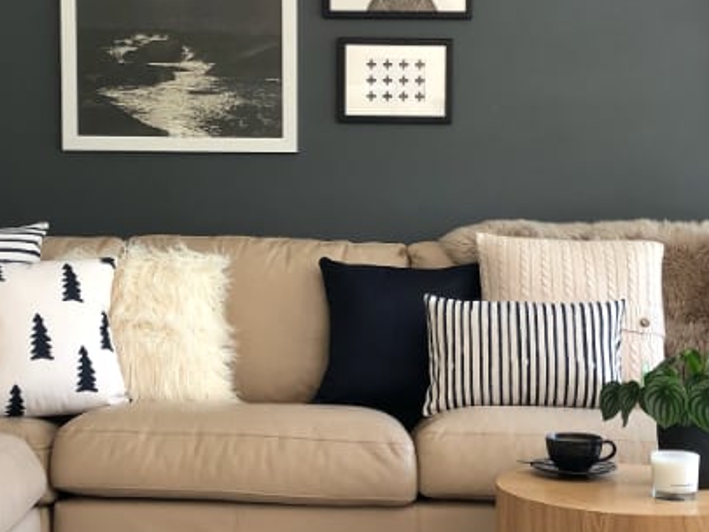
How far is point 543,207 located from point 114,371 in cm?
147

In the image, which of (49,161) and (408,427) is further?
(49,161)

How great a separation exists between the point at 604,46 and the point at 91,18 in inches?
62.0

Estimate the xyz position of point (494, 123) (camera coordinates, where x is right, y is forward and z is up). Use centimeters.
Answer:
(43, 360, 44)

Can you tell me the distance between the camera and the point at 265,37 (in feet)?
11.8

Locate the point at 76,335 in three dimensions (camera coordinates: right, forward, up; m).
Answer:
(-0.65, 2.75, -0.16)

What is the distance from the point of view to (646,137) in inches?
141

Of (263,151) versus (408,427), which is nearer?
(408,427)

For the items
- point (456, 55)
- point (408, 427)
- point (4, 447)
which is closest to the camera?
point (4, 447)

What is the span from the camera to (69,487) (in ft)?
8.34

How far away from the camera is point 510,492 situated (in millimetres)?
2024

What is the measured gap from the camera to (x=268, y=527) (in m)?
2.55

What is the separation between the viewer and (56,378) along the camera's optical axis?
106 inches

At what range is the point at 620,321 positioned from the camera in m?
2.88

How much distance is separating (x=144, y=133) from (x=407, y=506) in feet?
5.23

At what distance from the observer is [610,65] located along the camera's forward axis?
3.59 metres

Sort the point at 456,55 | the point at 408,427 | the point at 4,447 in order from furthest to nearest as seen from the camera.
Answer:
the point at 456,55 > the point at 408,427 > the point at 4,447

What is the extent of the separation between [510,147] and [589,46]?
40cm

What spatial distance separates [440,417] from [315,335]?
0.56 meters

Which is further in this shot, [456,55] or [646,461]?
[456,55]

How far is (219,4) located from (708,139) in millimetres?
1562

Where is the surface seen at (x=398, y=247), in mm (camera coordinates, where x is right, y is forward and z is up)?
(124, 3264, 51)

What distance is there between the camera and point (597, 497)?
77.5 inches
